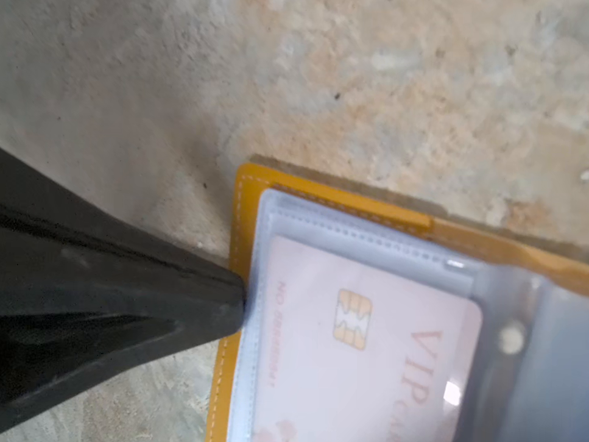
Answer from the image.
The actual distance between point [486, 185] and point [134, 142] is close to 12.0 cm.
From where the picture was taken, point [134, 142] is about 15.6 cm away.
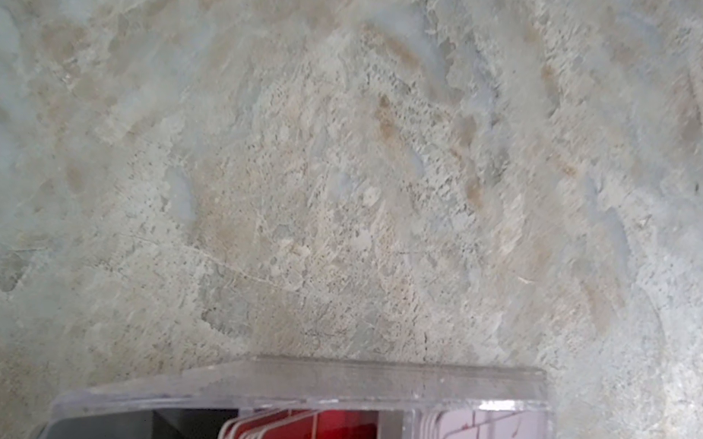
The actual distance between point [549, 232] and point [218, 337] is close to 10.7 cm.
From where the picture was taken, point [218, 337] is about 15.4 cm away.
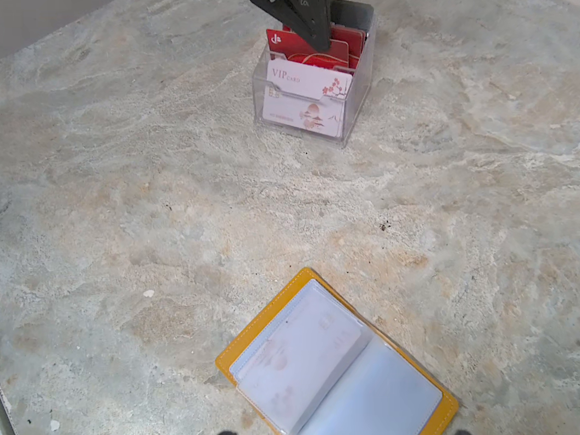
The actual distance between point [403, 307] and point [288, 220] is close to 13.2 cm.
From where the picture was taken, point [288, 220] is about 35.8 cm away.
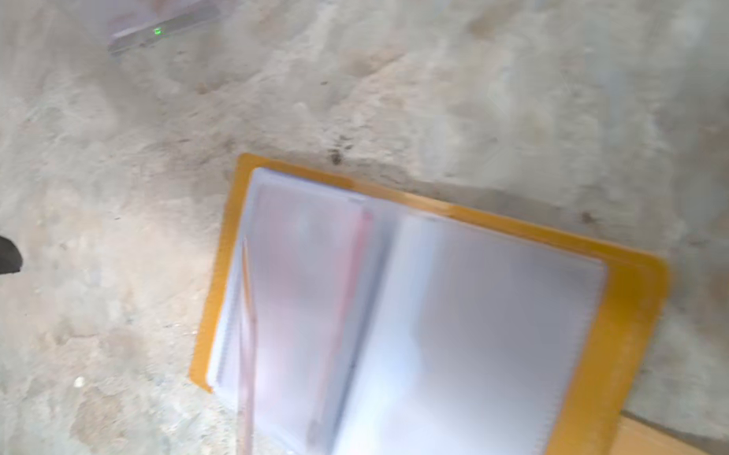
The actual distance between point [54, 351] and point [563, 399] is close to 30.0 cm.
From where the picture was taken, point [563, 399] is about 16.7 cm away.
